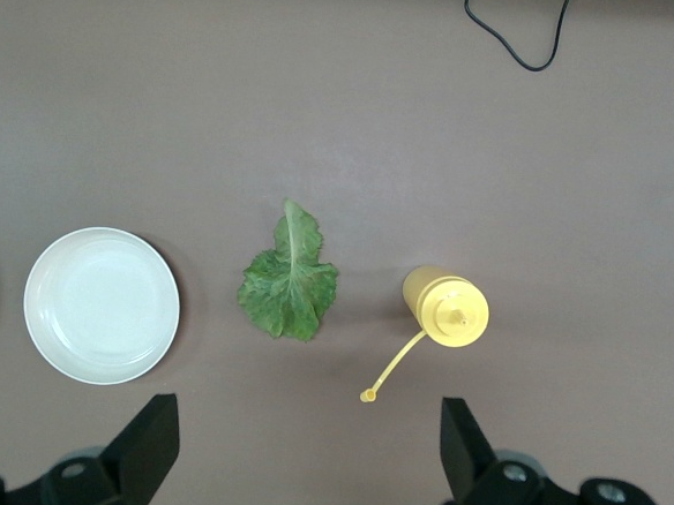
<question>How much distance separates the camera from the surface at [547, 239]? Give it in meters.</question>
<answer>Somewhere near 0.555 m.</answer>
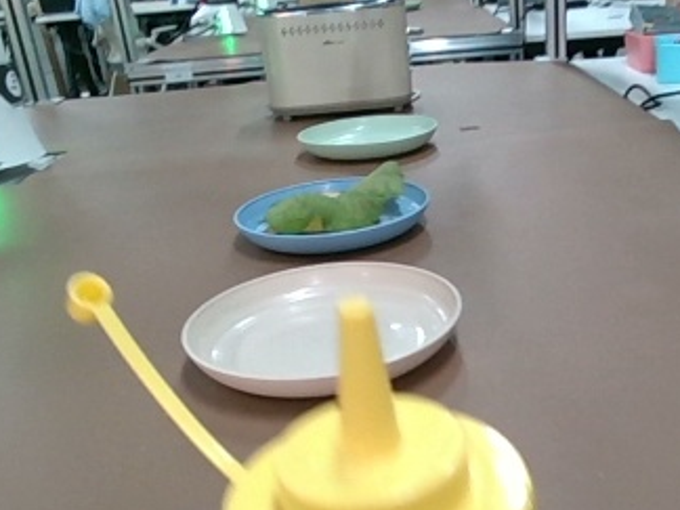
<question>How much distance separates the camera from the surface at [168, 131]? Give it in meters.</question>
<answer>Somewhere near 1.465 m.</answer>
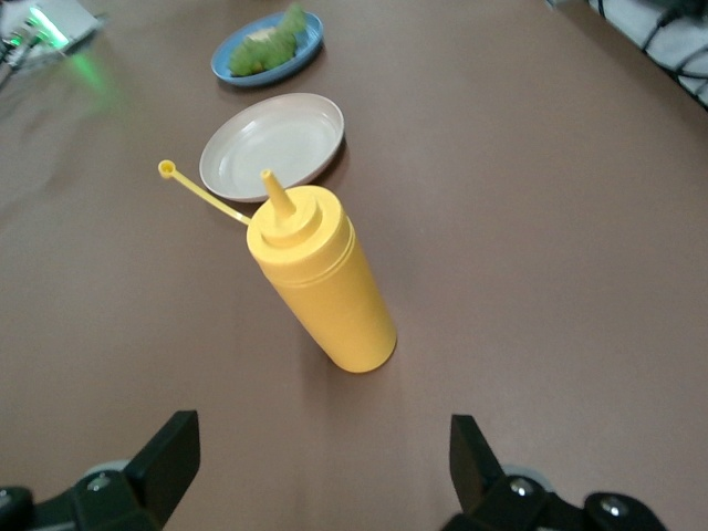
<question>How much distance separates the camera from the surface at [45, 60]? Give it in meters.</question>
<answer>Somewhere near 1.018 m.</answer>
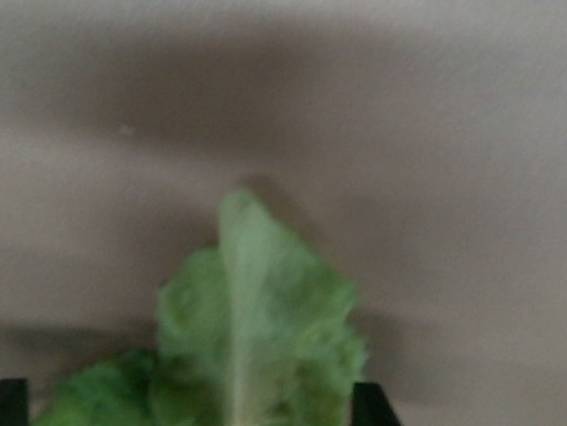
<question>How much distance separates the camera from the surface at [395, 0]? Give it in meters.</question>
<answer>Somewhere near 0.144 m.</answer>
